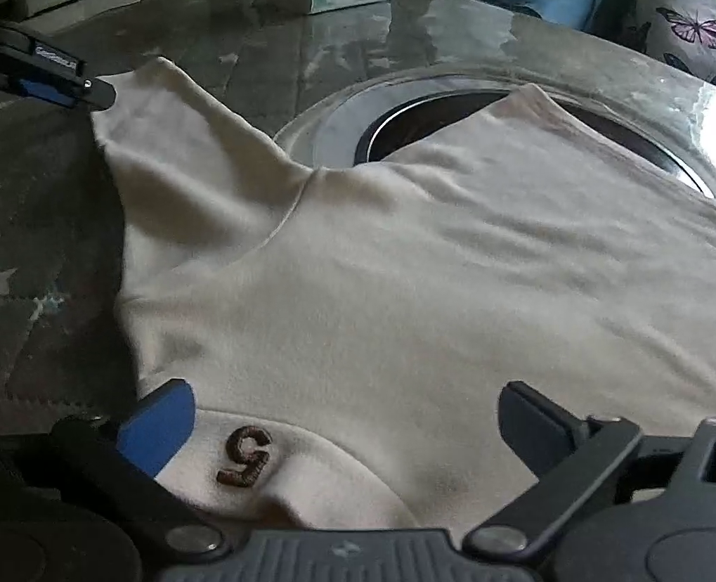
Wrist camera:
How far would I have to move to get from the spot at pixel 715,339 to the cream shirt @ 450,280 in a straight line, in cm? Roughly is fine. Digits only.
13
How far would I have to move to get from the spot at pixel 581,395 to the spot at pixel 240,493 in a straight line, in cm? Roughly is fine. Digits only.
12
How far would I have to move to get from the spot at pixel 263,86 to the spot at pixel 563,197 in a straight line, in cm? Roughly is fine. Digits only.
23
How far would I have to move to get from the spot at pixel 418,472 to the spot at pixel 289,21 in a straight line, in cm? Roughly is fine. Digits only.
47
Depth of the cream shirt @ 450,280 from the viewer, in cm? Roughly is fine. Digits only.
22
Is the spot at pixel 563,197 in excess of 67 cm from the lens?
no
